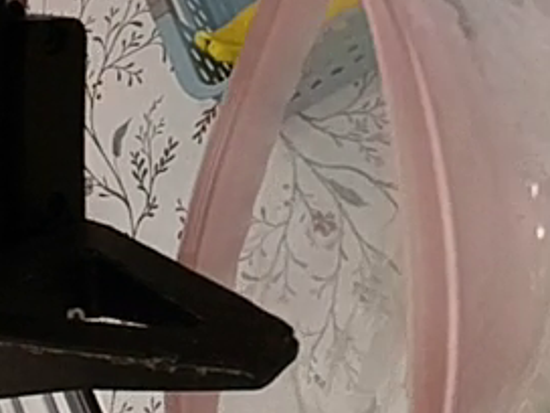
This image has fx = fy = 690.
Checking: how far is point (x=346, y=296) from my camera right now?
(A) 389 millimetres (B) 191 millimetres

(A) 389 millimetres

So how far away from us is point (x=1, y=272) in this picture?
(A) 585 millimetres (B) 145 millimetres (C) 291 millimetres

(B) 145 millimetres

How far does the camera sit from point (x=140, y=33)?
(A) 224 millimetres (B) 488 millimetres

(B) 488 millimetres

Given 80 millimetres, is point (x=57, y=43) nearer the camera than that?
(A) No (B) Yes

(A) No

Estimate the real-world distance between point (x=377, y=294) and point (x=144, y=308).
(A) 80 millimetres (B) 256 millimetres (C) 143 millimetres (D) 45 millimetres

(B) 256 millimetres

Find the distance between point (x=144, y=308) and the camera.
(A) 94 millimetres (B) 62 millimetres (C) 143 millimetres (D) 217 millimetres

(C) 143 millimetres

